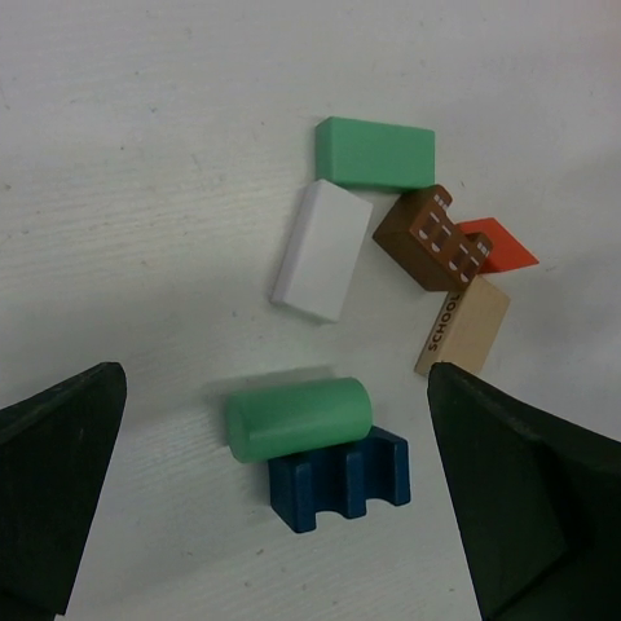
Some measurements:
[request] If a scanner read the photo column by column starting from the right, which would it reach first: the brick @ x=375, y=153 or the tile @ x=498, y=246?
[reply] the tile
[request] If the gripper's shell got scuffed by the windowed block @ x=427, y=236, which side, left or right in the camera's view, would the scuff most likely be on?
[reply] right
[request] Loading items starting from the right side of the image, is the windowed block @ x=427, y=236 loaded before or after the cylinder @ x=298, y=417?
[reply] before
[request] Pushing the tile @ x=498, y=246 from its left side in the image, would it travel toward the edge or the middle of the photo?
[reply] the edge
